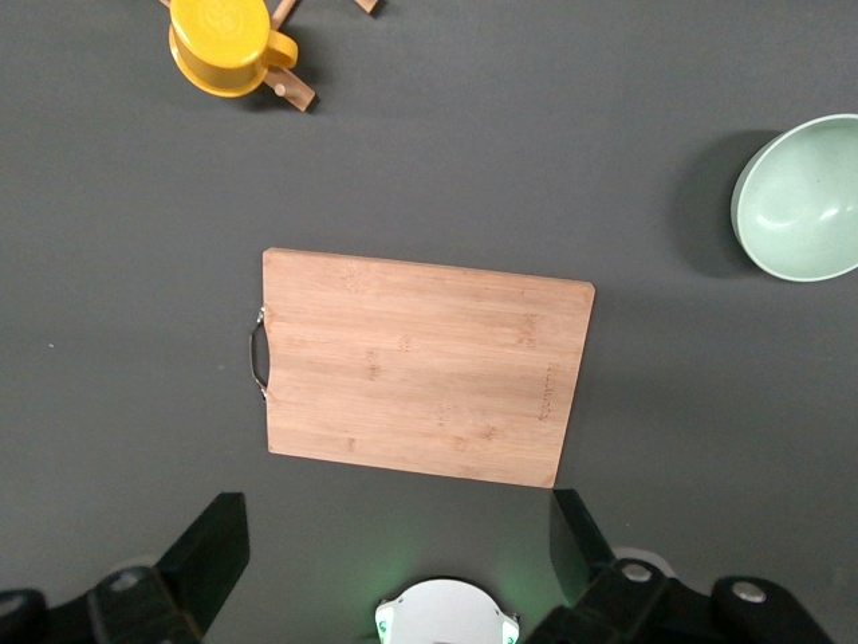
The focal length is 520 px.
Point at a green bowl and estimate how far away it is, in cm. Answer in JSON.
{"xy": [794, 208], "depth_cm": 46.6}
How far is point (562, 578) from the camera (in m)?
0.14
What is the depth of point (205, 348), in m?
0.57
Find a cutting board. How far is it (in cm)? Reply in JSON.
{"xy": [412, 368], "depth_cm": 54.7}
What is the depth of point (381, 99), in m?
0.47
